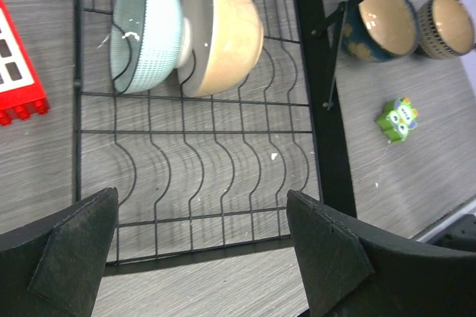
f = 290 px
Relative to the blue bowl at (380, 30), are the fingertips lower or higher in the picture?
Lower
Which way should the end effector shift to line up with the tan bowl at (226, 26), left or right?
Right
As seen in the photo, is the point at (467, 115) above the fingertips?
Yes
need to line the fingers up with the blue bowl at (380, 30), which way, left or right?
Right
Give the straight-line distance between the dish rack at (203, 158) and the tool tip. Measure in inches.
Approx. 7.1 inches
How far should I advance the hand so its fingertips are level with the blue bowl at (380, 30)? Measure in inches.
Approx. 12.2 inches
